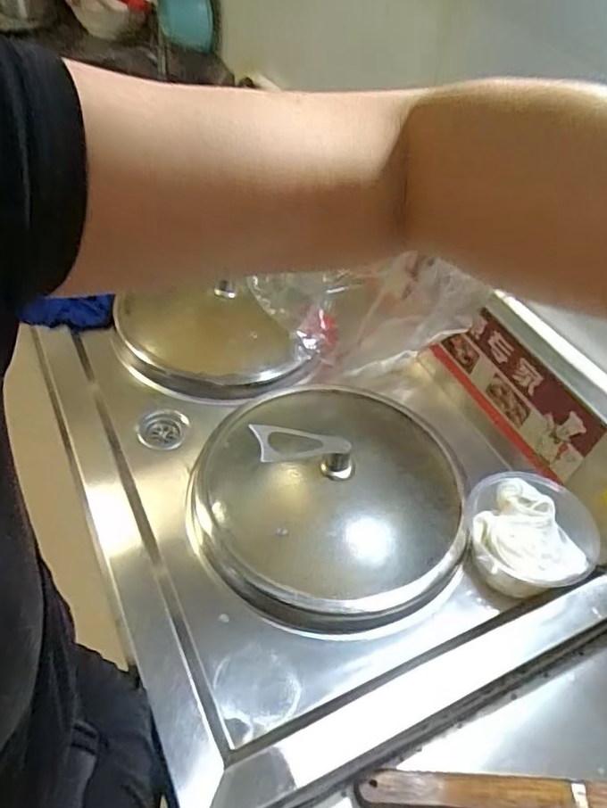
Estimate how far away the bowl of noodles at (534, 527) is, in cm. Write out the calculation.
Endpoints: (469, 534), (599, 534)
Real span: about 15.0 cm
Span in pixels = 599 - 469 = 130 px
Focal length: about 610 px
Distance = focal length * real span / span in pixels = 610 * 15.0 / 130 = 70.4 cm
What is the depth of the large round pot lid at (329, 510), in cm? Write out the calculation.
Endpoints: (192, 510), (464, 510)
Real span: about 32.1 cm
Span in pixels = 464 - 192 = 272 px
Distance = focal length * real span / span in pixels = 610 * 32.1 / 272 = 72.0 cm
